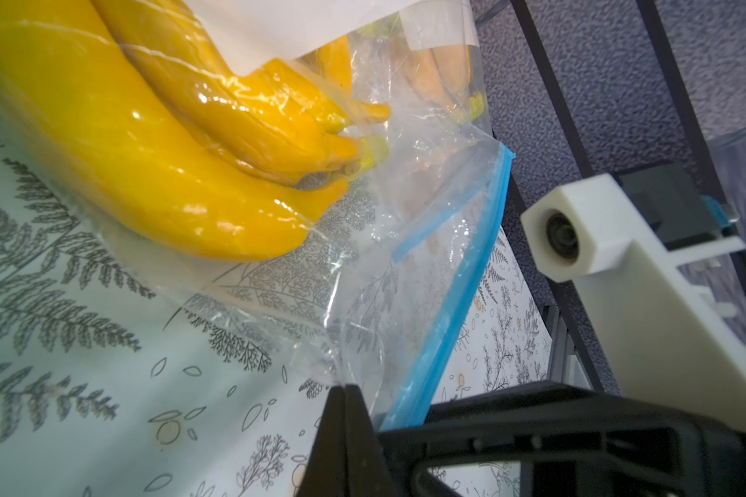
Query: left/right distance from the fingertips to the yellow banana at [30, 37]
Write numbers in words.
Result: Eight centimetres to the left.
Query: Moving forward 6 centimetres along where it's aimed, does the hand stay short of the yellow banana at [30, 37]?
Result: No.
